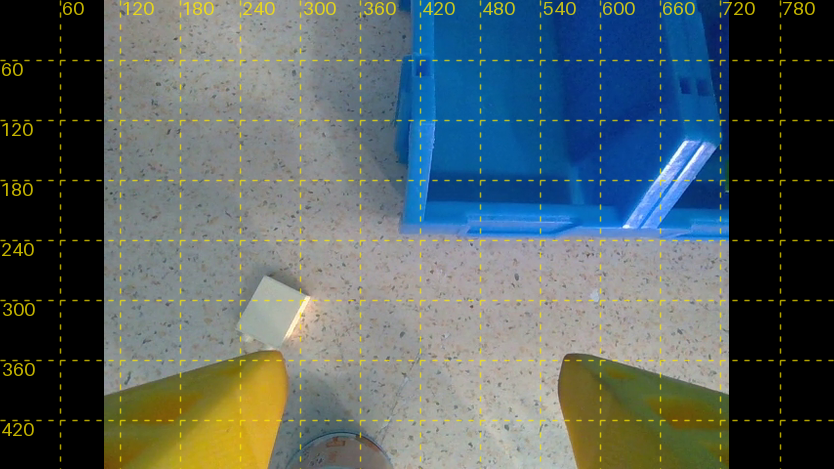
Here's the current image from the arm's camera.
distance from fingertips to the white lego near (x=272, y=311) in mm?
around 179 millimeters
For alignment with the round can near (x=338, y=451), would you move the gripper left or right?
left
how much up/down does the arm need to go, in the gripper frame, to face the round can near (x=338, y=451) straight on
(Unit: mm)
136 millimeters down
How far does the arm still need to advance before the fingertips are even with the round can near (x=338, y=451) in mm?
around 67 millimeters
